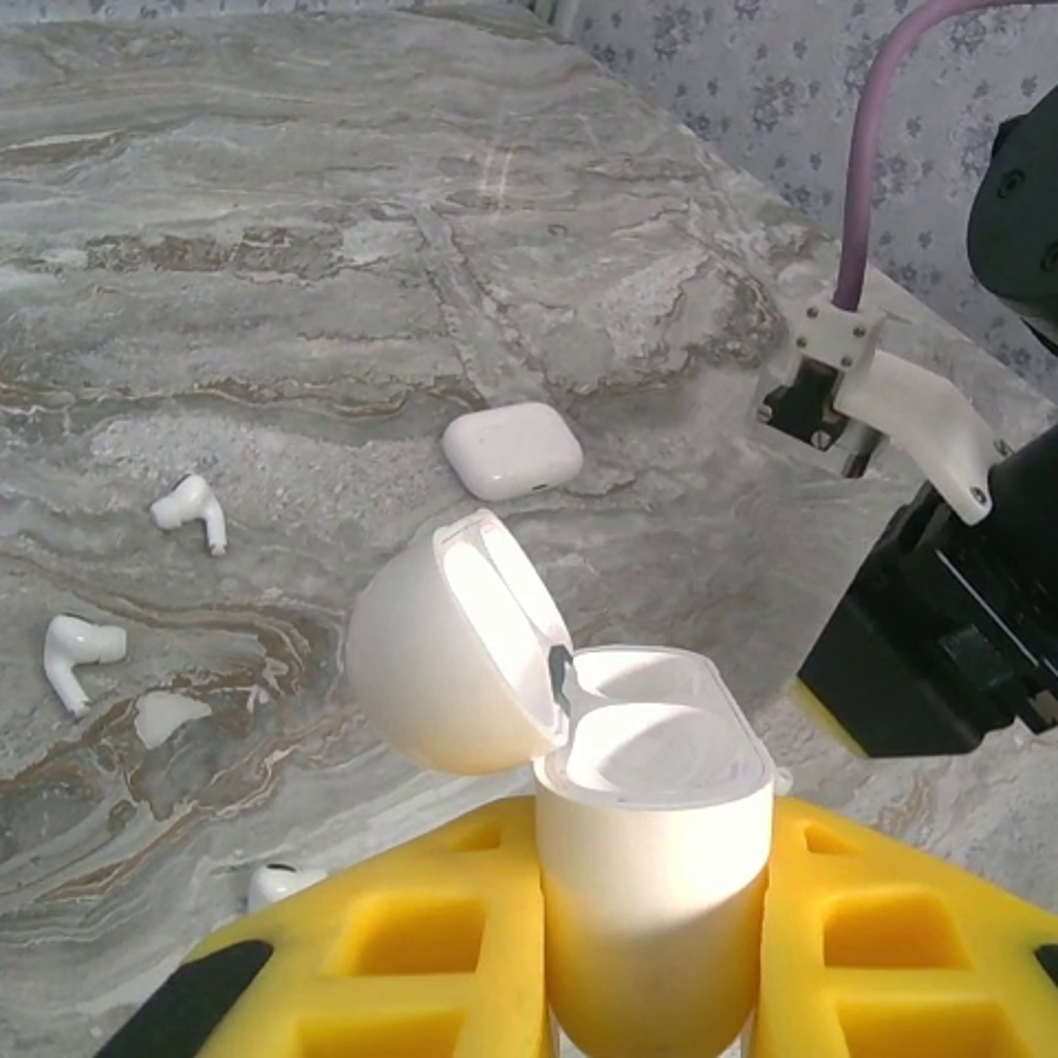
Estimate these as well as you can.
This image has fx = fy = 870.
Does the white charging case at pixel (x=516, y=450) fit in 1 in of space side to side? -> nope
